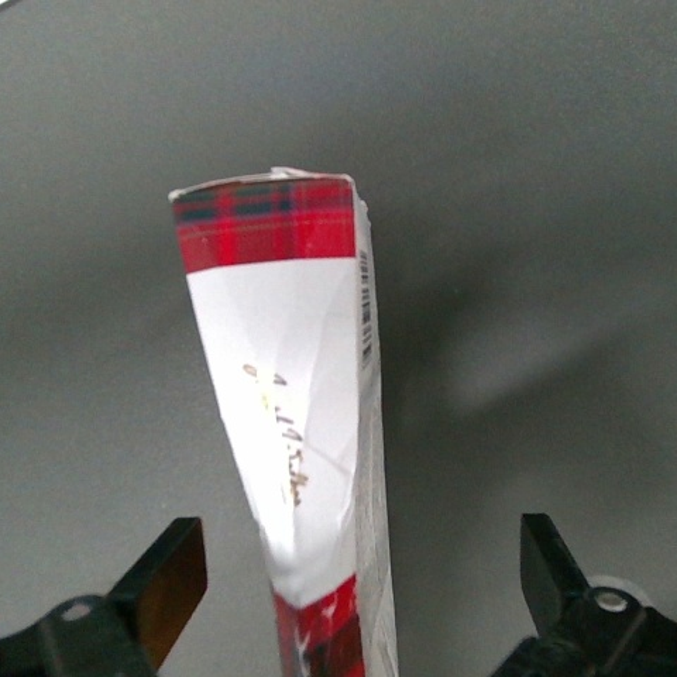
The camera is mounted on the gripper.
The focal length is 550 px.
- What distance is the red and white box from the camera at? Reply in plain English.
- Seen from the camera, the red and white box lies at a depth of 10.8 cm.
